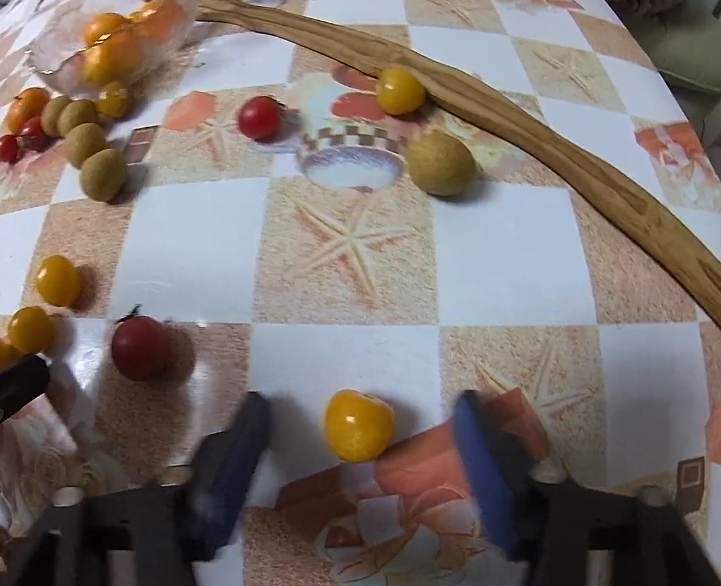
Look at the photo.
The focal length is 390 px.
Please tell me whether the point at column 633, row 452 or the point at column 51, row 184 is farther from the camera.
point at column 51, row 184
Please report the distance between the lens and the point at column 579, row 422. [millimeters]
120
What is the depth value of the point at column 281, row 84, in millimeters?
179
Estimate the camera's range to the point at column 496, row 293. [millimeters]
138
